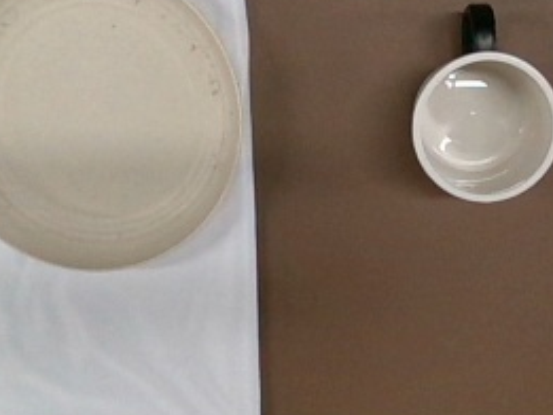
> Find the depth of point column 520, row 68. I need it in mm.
531 mm.
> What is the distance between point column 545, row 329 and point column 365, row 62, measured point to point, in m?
Estimated: 0.247 m.
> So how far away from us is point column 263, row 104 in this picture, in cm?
Approximately 61.3 cm.
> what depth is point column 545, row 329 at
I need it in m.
0.619 m, roughly.
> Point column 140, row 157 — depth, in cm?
It's roughly 62.3 cm from the lens.
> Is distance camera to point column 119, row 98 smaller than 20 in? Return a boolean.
false
